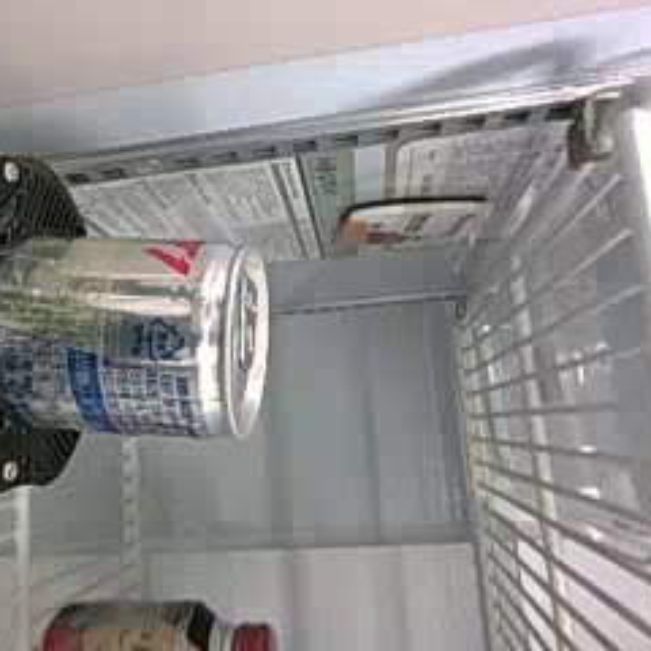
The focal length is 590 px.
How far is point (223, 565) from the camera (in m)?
0.47
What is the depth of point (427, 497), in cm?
46.5
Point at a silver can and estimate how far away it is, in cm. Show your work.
Position in the image: (107, 332)
Edge pixels: (20, 410), (26, 245)
Span in pixels = sqrt((26 - 20)**2 + (410 - 245)**2) = 165 px
Real span ~ 4.0 cm
Depth = focal length * real span / span in pixels = 590 * 4.0 / 165 = 14.3 cm
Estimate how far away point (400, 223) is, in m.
0.28
